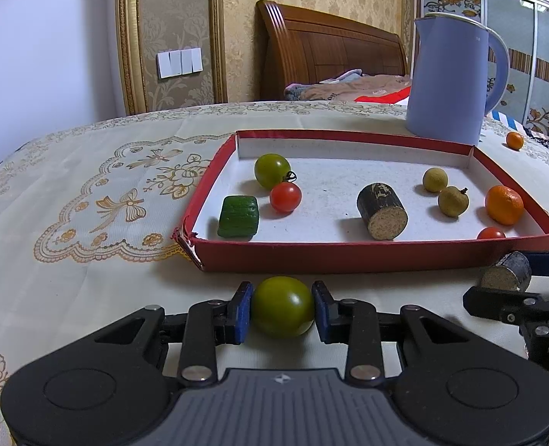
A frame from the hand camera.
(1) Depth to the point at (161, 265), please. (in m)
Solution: 0.195 m or so.
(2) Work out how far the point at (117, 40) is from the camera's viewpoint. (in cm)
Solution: It's roughly 63.6 cm from the lens.
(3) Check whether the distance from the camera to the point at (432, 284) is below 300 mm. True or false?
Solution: true
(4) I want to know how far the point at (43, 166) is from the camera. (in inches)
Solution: Roughly 14.8 in from the viewpoint.
